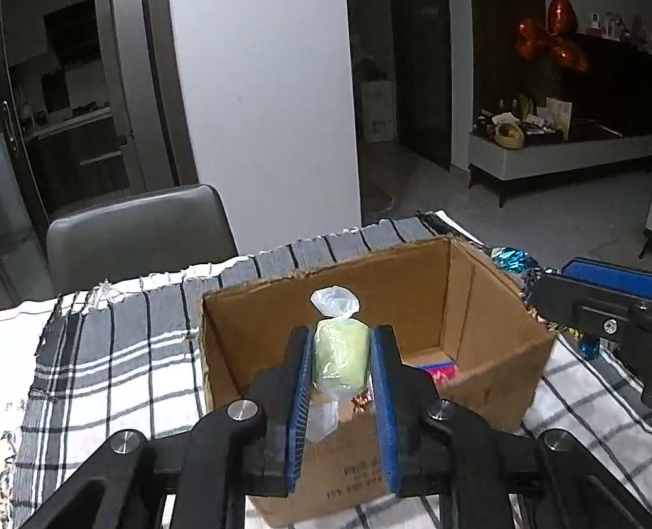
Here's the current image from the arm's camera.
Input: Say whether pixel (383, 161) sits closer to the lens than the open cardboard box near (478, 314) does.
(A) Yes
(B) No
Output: B
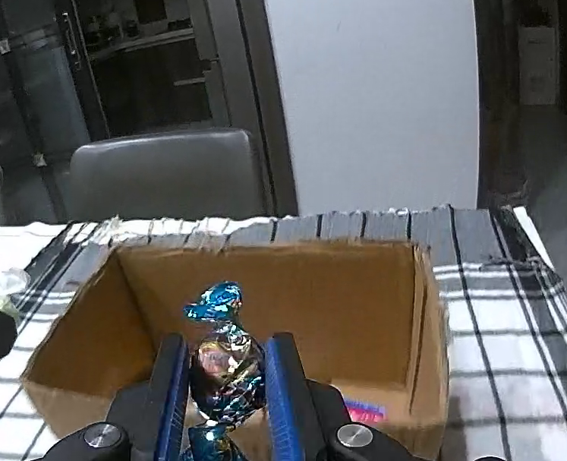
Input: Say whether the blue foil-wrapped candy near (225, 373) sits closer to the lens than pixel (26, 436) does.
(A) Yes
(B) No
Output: A
